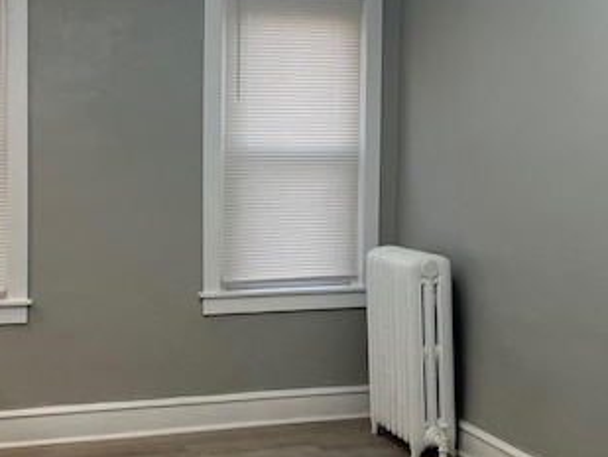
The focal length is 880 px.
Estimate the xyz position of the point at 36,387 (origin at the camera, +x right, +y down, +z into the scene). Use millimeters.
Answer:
(-1277, 754, 4171)

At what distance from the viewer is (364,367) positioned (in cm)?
474

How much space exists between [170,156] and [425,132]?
1.28 metres

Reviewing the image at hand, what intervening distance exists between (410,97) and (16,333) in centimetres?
228

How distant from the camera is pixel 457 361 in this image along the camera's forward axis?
420 centimetres

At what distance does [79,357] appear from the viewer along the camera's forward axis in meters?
4.23

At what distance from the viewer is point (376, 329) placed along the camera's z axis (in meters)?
4.26

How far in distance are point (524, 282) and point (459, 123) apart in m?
0.85

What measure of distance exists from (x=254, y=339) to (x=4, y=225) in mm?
1367

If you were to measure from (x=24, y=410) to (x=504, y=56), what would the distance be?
108 inches

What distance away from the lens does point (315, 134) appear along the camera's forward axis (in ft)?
14.9

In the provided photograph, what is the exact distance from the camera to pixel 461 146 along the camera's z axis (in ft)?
13.6

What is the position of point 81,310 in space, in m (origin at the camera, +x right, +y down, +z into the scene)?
(-1.07, 0.39, 4.21)

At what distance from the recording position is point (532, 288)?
366 cm

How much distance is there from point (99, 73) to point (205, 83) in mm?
517

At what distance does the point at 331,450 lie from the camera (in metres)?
4.20

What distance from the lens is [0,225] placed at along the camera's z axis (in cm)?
408

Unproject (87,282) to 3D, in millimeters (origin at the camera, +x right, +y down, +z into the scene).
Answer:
(-1046, 260, 4214)
